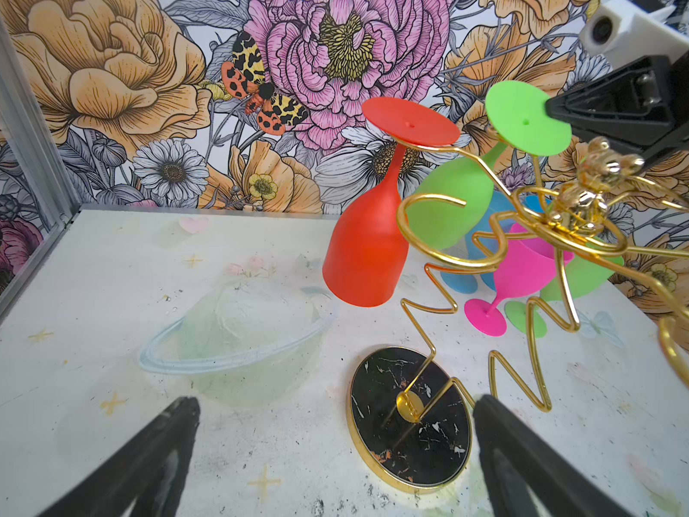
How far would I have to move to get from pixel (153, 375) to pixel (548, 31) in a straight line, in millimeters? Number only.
812
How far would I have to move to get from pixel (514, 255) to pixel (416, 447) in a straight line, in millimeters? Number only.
275
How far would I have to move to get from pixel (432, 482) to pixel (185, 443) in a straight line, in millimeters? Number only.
315
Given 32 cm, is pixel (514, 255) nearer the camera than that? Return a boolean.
False
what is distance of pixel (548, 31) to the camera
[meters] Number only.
0.526
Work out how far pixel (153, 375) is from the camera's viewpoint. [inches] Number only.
13.6
